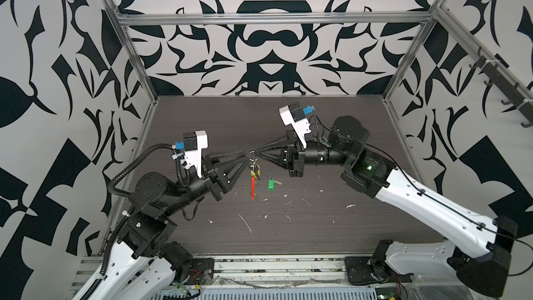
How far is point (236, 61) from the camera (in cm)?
113.1
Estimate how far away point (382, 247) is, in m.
0.674
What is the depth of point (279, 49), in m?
1.084
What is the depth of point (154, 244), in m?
0.471
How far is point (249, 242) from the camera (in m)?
0.813
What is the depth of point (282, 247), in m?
0.800
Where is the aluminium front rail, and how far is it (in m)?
(255, 269), 0.761 m
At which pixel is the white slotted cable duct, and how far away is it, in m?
(156, 295), 0.716 m
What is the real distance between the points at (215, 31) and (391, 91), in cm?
88.8
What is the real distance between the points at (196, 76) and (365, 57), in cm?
78.3
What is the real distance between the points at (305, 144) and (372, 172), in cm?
13.9
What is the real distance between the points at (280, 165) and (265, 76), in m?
0.709
